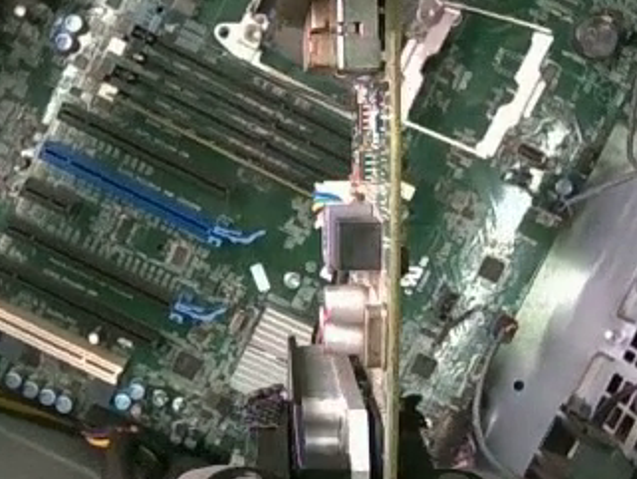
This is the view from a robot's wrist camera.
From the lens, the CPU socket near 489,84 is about 37.9 centimetres away.
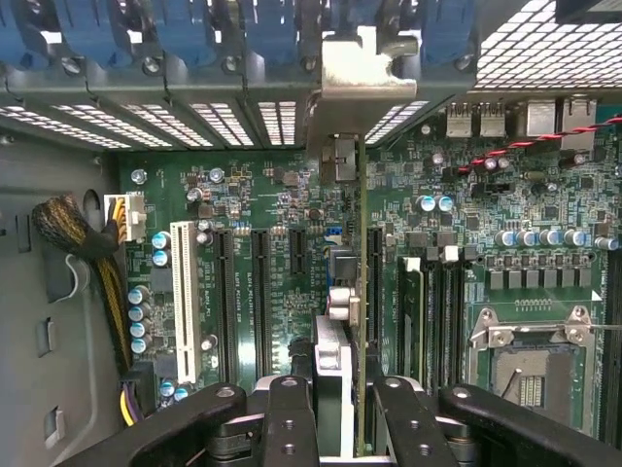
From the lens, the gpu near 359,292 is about 13.5 centimetres away.
